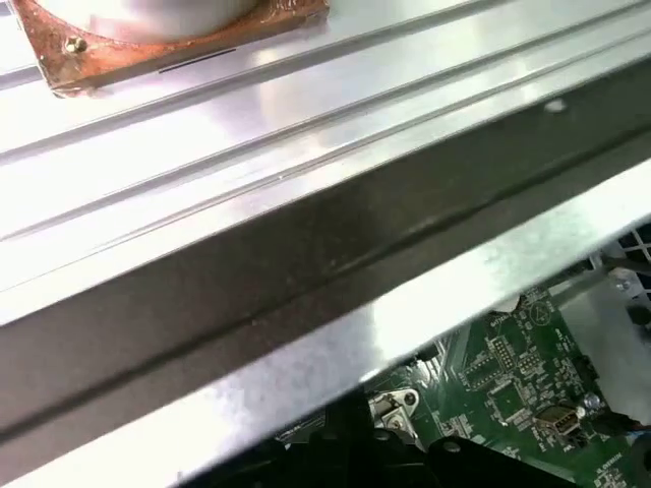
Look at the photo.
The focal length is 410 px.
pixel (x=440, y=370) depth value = 7.7 in.
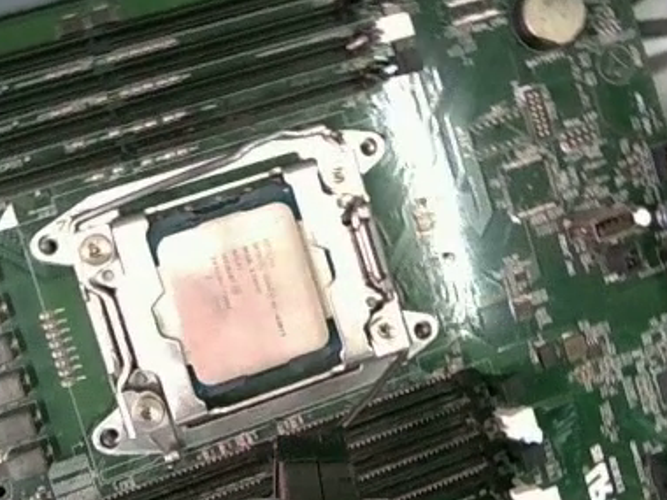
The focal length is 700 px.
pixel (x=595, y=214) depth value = 8.5 in.
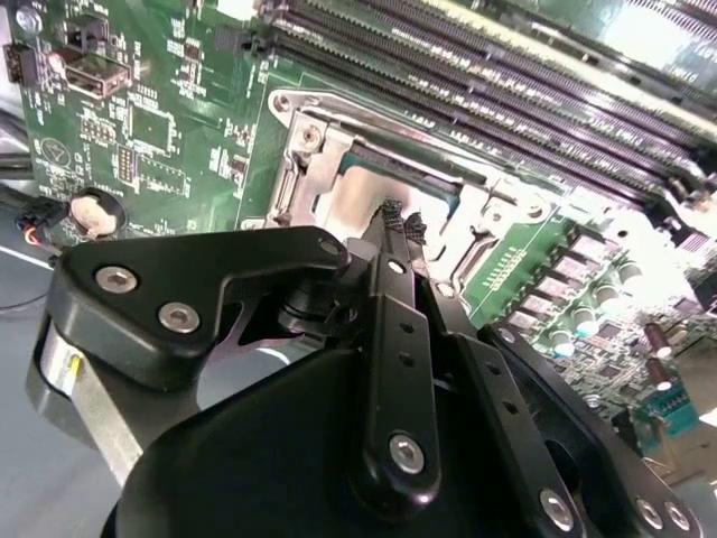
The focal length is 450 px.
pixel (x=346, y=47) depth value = 5.2 in.
